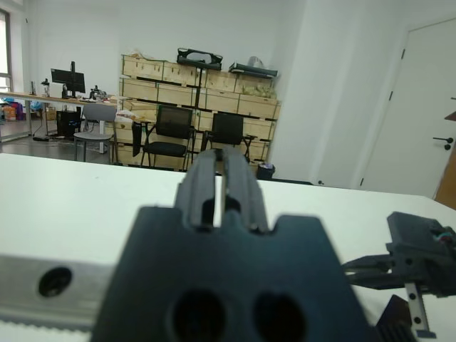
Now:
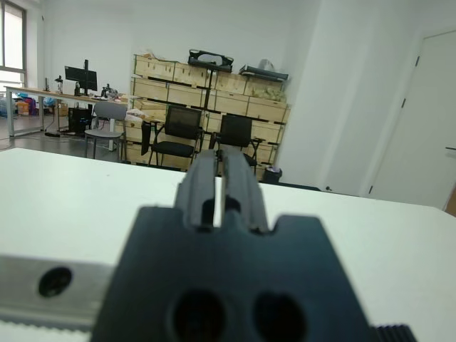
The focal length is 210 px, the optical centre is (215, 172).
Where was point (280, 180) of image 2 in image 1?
[273, 176]
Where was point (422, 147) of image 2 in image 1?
[410, 139]
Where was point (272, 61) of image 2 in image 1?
[261, 58]
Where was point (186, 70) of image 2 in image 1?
[175, 69]
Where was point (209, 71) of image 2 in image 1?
[198, 70]
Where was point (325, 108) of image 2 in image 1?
[315, 103]
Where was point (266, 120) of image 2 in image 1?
[257, 117]
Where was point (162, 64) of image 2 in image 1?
[151, 64]
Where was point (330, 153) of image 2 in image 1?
[322, 148]
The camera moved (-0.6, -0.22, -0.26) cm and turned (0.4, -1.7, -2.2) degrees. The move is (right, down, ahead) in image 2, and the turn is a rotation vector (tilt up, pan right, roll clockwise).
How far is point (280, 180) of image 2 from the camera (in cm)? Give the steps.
Match in image 1: (273, 176)
Lens distortion: small
With the camera's turn undone = (273, 176) rotated by (-0.4, 1.7, 2.2) degrees = (280, 180)
Parallax in x = 280 - 280 = 0 px, too small to triangulate
Depth ≈ 279.4 cm
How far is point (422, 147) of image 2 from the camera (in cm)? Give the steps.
Match in image 1: (410, 139)
Lens distortion: small
With the camera's turn undone = (410, 139) rotated by (-0.4, 1.7, 2.2) degrees = (423, 147)
Parallax in x = 423 - 422 = 1 px, too small to triangulate
Depth ≈ 206.8 cm
